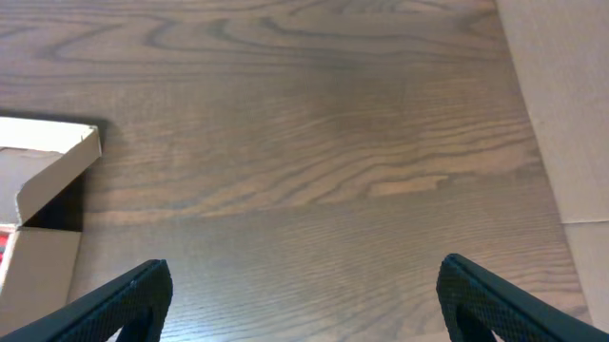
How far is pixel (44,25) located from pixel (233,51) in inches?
10.4 inches
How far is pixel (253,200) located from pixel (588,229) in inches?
17.4 inches
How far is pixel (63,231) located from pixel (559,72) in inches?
26.1 inches
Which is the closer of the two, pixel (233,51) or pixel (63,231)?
pixel (63,231)
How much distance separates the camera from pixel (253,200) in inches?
15.8 inches
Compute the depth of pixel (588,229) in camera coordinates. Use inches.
15.9 inches
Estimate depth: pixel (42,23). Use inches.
16.8 inches
